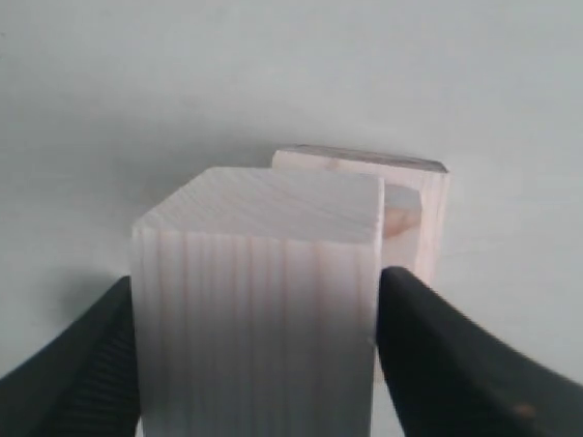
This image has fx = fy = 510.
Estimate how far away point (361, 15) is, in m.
0.307
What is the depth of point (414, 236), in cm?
17.0
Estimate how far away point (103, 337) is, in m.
0.090
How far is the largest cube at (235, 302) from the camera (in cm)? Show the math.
Real span ≈ 4.7 cm
Edge pixels: (134, 302), (376, 302)
Span in the image = 376 - 134 = 242 px
Depth = focal length × real span / span in the image = 510 × 4.7 / 242 = 9.9 cm
